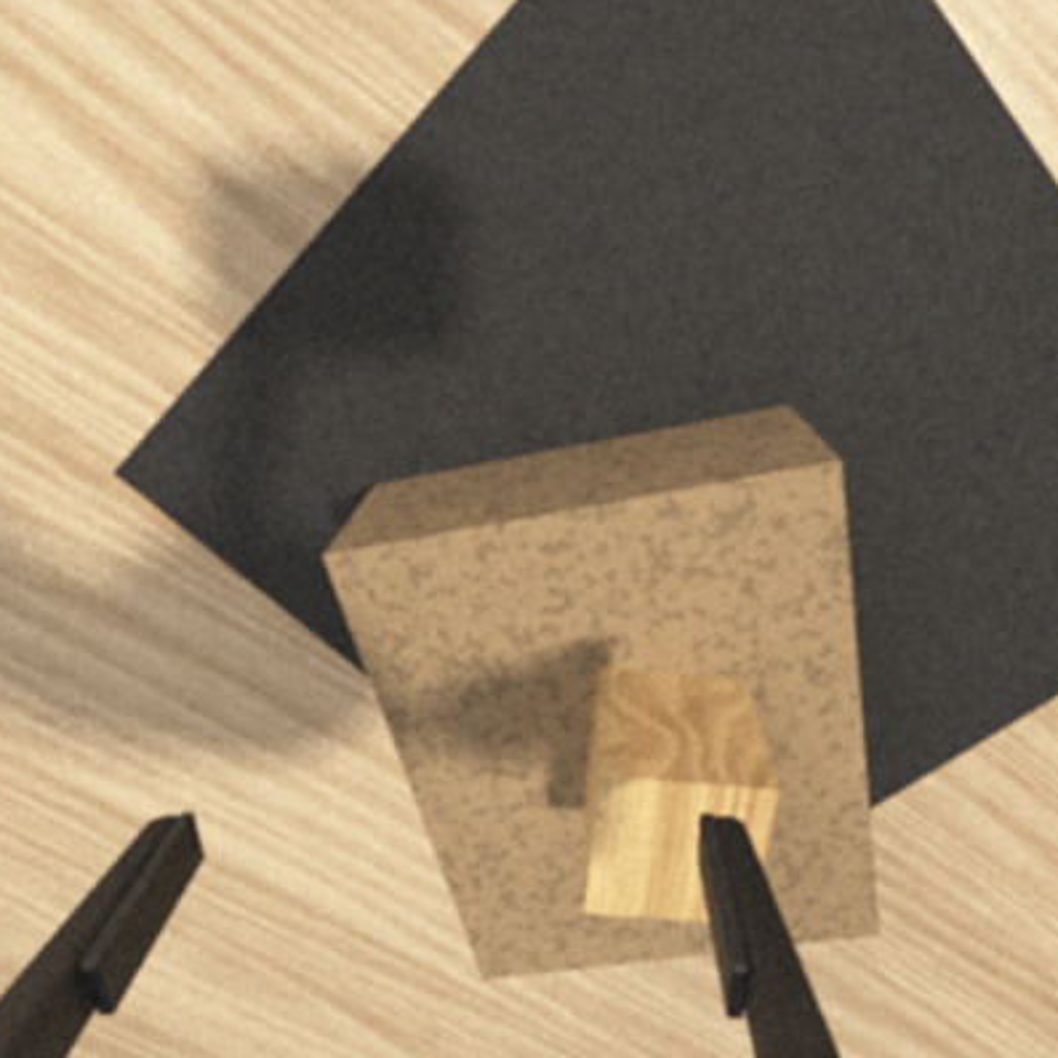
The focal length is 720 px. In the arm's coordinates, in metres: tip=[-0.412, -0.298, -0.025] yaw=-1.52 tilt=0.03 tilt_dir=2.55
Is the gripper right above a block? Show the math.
Block: at (662, 787)
Going straight down, the gripper lands at: (495, 618)
Offset right in the image ≈ 0.037 m
Offset up in the image ≈ -0.017 m
Image right, in the arm's axes = (cos(yaw), sin(yaw)) = (cos(-1.52), sin(-1.52)) = (0.051, -0.999)
Image up, in the arm's axes = (-sin(yaw), cos(yaw)) = (0.999, 0.051)
Move = offset right × image right + offset up × image up = 0.037 × (0.051, -0.999) + (-0.017) × (0.999, 0.051) = (-0.015, -0.038) m
New position = tip + move = (-0.412, -0.298) + (-0.015, -0.038) = (-0.427, -0.336) m
Distance to move = √((-0.015)² + (-0.038)²) = 0.041 m
Lined up (within 0.02 m)? 0.041 ≥ 0.02, so no
